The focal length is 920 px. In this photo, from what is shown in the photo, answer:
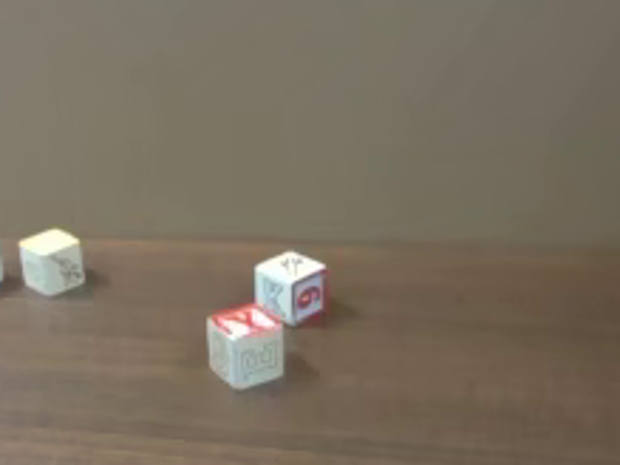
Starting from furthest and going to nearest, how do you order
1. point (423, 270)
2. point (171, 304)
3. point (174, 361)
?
point (423, 270) > point (171, 304) > point (174, 361)

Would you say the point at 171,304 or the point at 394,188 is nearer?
the point at 171,304

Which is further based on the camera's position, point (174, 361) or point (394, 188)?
point (394, 188)

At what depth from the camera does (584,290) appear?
57.8cm

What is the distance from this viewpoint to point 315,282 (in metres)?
0.535

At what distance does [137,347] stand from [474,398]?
18.3 cm

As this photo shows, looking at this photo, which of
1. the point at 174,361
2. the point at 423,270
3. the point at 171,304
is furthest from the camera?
the point at 423,270

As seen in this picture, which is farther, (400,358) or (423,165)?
(423,165)

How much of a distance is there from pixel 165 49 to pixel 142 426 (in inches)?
10.58

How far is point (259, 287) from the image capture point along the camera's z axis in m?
0.541

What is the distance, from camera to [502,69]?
59.7 centimetres

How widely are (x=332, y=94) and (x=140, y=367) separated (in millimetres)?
226

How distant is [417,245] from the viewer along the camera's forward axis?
0.634 metres

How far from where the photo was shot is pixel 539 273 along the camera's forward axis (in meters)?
0.598

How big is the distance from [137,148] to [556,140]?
27.5cm

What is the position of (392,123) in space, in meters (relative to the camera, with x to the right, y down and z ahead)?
(0.050, -0.070, 0.614)

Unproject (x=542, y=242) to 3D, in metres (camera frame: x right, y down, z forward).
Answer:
(0.151, 0.007, 0.640)

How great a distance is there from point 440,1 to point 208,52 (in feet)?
0.485

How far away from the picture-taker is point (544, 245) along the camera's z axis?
2.079 feet

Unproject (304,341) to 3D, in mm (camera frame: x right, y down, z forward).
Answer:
(-5, 61, 517)

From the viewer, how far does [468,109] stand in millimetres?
608

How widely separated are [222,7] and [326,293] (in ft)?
0.633

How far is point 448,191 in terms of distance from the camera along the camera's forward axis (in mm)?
631
